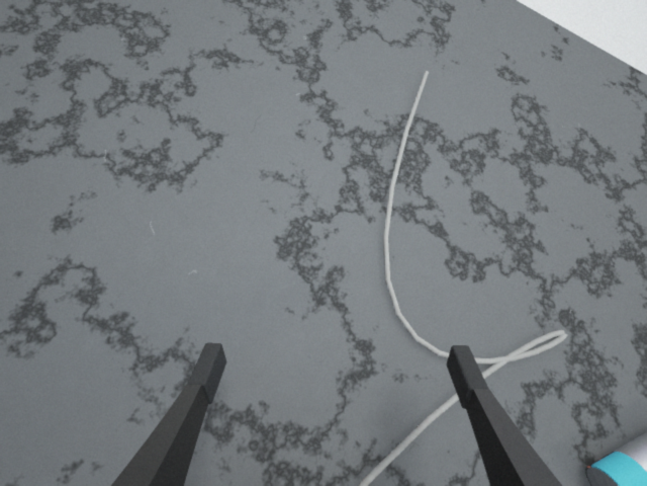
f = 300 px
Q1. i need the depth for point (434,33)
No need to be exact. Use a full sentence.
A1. Measured from the camera, point (434,33) is 27 cm away.

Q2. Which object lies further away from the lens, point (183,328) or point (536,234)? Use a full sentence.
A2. Between point (183,328) and point (536,234), the more distant from the lens is point (536,234).

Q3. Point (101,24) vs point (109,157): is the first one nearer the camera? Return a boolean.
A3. false

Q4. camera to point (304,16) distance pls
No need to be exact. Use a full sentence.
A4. Point (304,16) lies at roughly 25 cm from the camera.

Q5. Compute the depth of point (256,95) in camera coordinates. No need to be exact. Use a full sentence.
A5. In this image, the depth of point (256,95) is roughly 22 cm.

